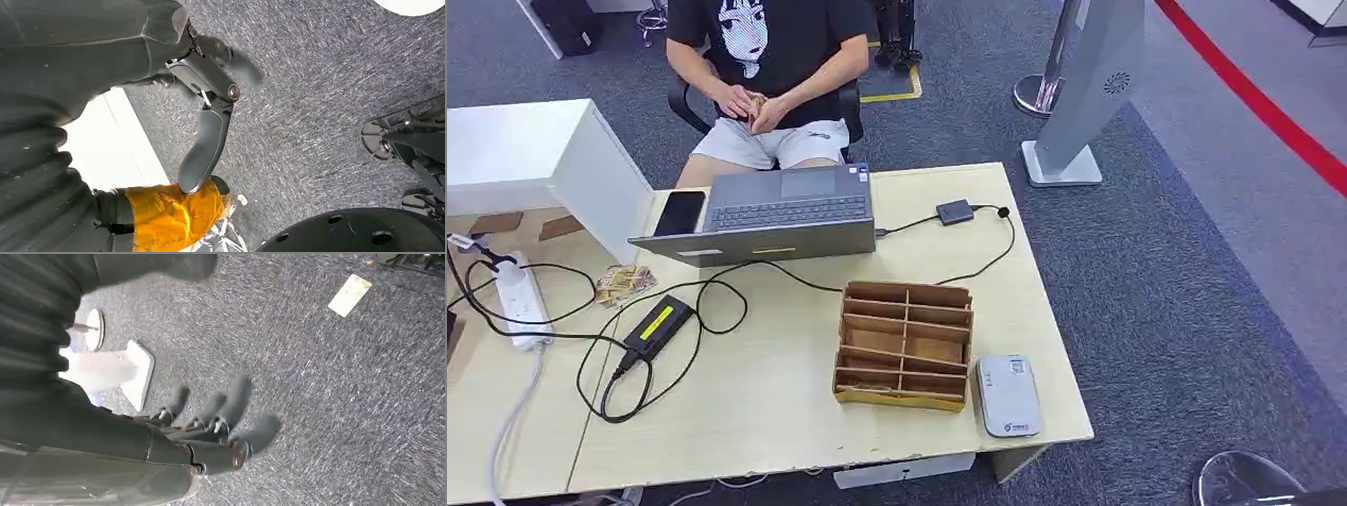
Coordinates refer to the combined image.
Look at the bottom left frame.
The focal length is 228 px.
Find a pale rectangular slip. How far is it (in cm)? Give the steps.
Pixel: (349, 295)
Opposite edges: (340, 288), (358, 302)
Size in pixels = √((358 - 340)² + (302 - 288)²) = 23 px
Actual size ≈ 5.6 cm
Distance = focal length × actual size / size in pixels = 228 × 5.6 / 23 = 55.5 cm
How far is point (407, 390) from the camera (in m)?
0.484
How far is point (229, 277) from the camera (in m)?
0.789
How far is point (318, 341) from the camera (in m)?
0.600
